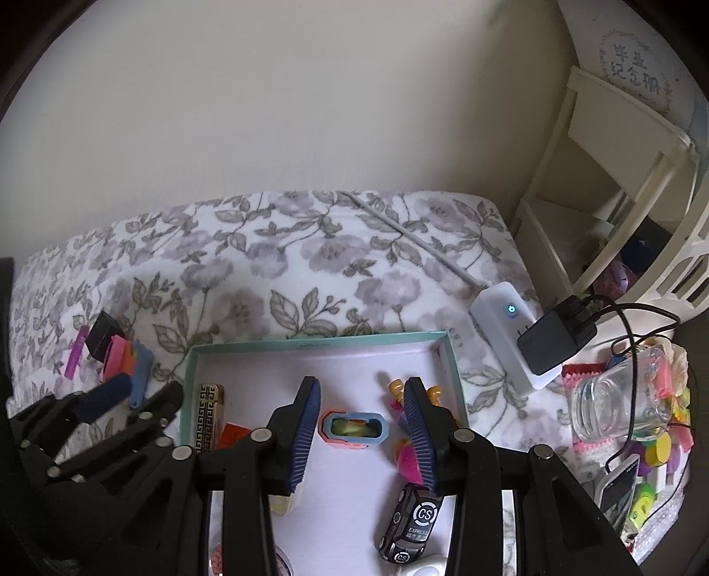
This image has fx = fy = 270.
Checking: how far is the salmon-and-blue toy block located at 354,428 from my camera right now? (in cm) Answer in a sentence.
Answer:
The range from the camera to the salmon-and-blue toy block located at 354,428 is 15.1 cm.
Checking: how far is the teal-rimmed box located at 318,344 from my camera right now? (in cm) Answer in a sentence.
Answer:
The range from the camera to the teal-rimmed box located at 318,344 is 22.7 cm.
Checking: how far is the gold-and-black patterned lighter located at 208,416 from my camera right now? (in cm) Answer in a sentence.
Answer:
The range from the camera to the gold-and-black patterned lighter located at 208,416 is 19.4 cm.
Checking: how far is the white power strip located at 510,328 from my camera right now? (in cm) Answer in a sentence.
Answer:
The range from the camera to the white power strip located at 510,328 is 23.4 cm.
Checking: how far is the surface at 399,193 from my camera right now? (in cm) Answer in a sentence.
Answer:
The range from the camera to the surface at 399,193 is 37.5 cm.
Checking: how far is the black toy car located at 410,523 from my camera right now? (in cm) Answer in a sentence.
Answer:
The range from the camera to the black toy car located at 410,523 is 14.8 cm.
